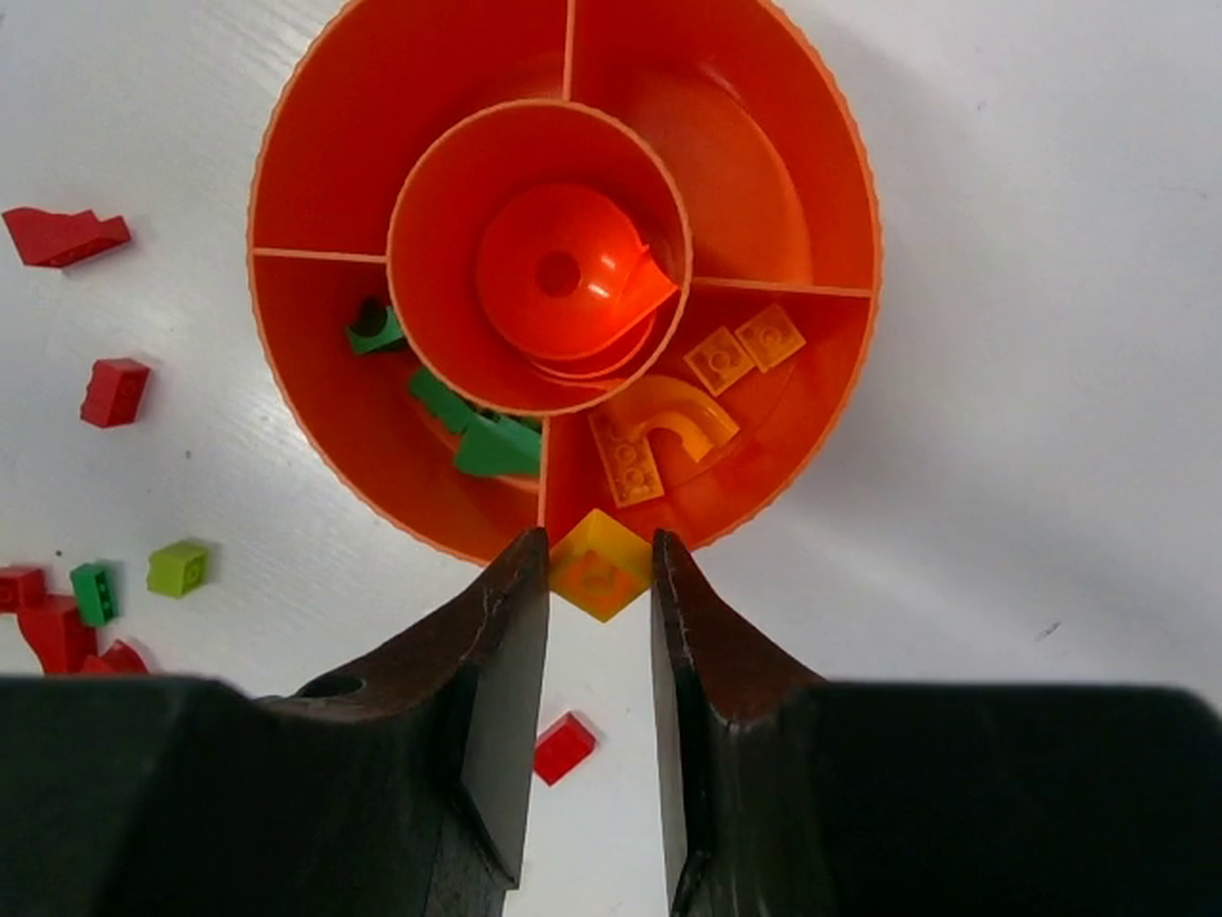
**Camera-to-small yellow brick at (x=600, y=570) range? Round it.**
It's about 6 inches away.

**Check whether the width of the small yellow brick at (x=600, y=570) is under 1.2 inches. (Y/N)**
Y.

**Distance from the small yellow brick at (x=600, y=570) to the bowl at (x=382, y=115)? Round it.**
That's roughly 5 inches.

